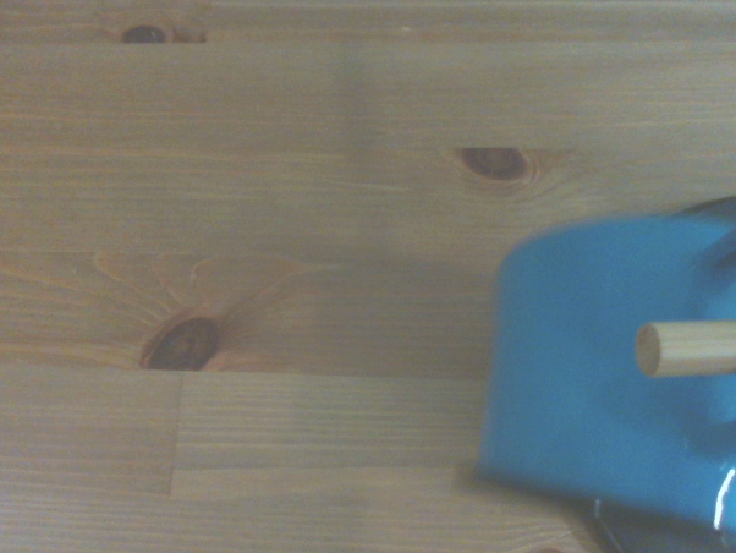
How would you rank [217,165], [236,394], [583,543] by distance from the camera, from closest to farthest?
1. [583,543]
2. [236,394]
3. [217,165]

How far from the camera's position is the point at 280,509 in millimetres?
263

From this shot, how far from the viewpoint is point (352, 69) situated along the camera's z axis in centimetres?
30.9

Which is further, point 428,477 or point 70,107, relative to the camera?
point 70,107

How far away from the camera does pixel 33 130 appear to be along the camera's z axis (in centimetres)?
31.1

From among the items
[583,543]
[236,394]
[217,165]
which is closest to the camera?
[583,543]

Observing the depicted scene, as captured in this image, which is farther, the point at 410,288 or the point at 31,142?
the point at 31,142

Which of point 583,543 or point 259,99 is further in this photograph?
point 259,99

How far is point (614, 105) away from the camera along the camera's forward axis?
297mm

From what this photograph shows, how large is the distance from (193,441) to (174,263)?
6.9cm

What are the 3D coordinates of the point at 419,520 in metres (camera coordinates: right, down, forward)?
(0.018, 0.086, 0.259)

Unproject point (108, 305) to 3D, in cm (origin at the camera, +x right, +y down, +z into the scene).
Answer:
(-10.1, 1.1, 28.8)

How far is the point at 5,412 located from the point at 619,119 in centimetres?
26.2

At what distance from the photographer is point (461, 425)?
0.876 ft

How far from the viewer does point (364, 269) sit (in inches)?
11.23

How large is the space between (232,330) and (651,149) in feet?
0.578

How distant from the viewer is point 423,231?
0.944 feet

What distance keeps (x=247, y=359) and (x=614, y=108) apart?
0.572 feet

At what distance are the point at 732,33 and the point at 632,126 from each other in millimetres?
58

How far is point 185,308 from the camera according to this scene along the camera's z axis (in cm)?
28.6

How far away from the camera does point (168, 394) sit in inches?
10.91

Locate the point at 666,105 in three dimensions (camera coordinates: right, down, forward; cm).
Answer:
(11.8, -6.7, 29.5)

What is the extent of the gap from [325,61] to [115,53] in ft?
0.296
